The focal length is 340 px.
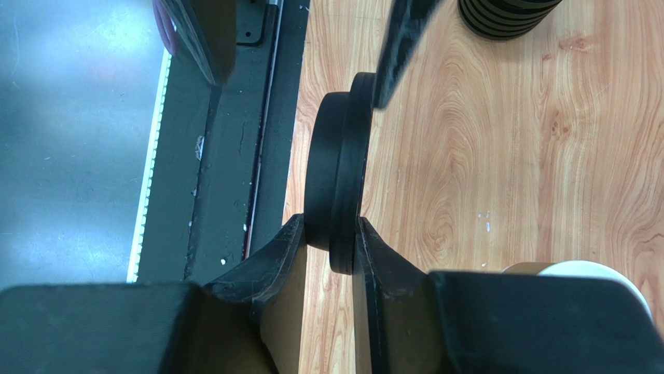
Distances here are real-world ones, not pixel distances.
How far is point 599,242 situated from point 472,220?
0.120 meters

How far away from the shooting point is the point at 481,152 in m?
0.344

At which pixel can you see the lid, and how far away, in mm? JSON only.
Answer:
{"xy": [341, 175], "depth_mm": 118}

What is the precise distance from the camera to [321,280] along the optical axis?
13.80 inches

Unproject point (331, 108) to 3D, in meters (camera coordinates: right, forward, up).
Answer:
(0.002, 0.131, 0.030)

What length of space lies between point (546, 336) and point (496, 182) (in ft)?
1.128

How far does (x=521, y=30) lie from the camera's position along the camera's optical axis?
324 millimetres

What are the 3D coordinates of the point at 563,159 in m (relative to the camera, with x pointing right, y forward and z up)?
(0.237, 0.334, 0.027)

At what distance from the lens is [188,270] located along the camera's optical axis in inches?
14.41

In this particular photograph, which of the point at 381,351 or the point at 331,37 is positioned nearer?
the point at 381,351

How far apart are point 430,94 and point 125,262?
38.5cm

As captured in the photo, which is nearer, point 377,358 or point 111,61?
point 377,358

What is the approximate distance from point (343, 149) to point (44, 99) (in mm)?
464

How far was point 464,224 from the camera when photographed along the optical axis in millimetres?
339

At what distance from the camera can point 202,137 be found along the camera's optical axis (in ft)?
1.237

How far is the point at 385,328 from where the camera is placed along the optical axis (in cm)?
5.7

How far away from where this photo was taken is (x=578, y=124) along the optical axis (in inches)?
13.20

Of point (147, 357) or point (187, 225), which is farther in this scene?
point (187, 225)
